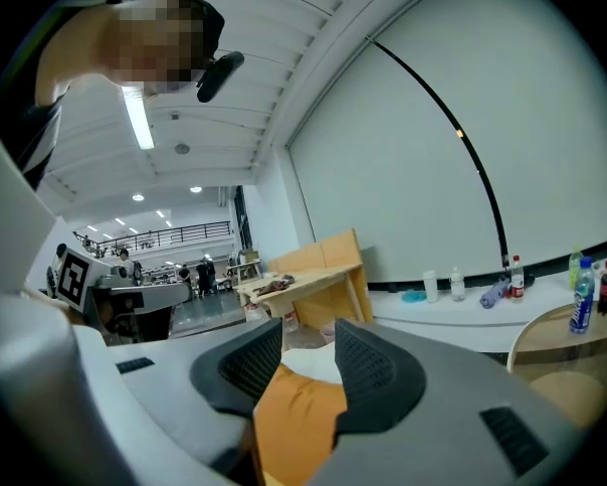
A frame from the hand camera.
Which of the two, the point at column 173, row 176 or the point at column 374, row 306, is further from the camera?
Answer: The point at column 173, row 176
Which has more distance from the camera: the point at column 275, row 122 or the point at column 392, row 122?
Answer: The point at column 275, row 122
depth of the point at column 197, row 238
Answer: 5.74 metres
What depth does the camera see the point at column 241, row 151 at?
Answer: 2.35 metres
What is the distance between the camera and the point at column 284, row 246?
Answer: 2.23 metres
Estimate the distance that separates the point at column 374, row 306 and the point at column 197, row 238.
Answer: 6.95 metres
